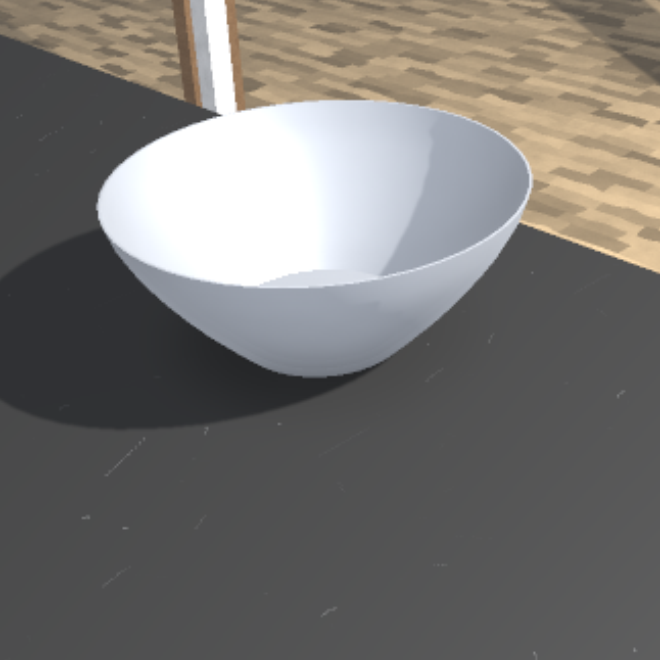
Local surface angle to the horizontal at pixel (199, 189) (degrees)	58
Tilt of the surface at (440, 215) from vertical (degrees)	37
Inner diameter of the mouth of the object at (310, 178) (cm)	24.3
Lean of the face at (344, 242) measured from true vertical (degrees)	42
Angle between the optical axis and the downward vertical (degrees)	57
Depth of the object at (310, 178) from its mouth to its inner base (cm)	9.4
